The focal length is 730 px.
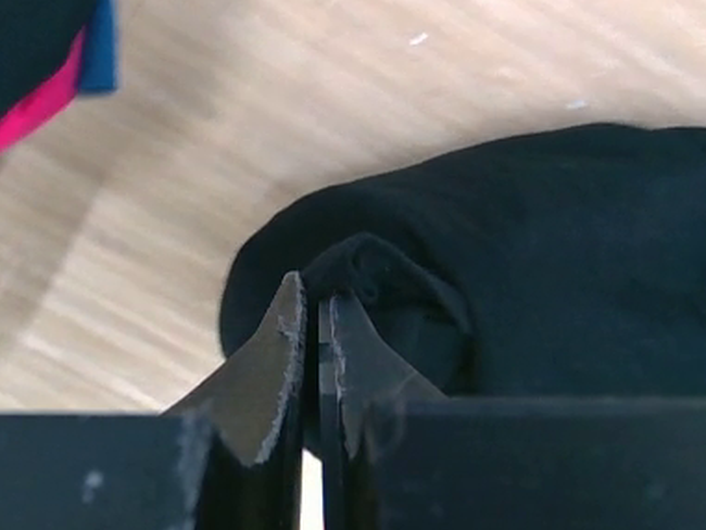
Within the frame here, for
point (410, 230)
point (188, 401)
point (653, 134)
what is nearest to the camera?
point (188, 401)

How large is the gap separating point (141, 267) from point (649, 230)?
21.7 centimetres

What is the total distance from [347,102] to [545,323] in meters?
0.13

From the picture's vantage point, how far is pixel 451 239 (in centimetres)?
30.0

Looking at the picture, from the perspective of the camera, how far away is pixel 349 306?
13.3 centimetres

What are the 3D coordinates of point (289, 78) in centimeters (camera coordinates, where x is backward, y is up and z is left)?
(-31.3, 8.2, 2.8)

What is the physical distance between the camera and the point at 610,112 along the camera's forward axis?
342 mm

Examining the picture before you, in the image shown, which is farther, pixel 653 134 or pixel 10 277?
pixel 653 134

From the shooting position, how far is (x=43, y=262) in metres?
0.30

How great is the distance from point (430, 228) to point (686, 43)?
168 mm

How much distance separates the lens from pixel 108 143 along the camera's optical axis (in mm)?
300

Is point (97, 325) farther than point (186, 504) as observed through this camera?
Yes

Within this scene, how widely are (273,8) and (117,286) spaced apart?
0.14 meters

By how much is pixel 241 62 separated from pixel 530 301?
0.16m

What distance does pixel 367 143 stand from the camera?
12.64 inches

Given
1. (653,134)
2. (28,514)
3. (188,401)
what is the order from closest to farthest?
1. (28,514)
2. (188,401)
3. (653,134)

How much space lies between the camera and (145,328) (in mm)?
308

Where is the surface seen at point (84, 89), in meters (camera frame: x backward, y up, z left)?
(-0.210, 0.052, 0.080)

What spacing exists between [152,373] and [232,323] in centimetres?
4.4

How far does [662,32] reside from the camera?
34.6cm

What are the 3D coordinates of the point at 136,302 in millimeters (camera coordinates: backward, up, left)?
(-306, -16, 91)

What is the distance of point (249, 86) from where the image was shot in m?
0.31
